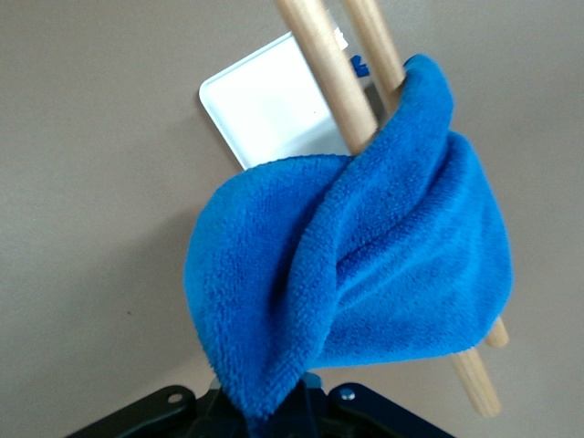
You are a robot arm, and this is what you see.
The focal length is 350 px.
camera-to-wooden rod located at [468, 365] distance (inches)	7.4
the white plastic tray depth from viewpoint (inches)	10.1
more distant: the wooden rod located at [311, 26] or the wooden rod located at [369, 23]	wooden rod located at [369, 23]
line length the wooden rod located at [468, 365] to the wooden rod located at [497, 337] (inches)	2.2
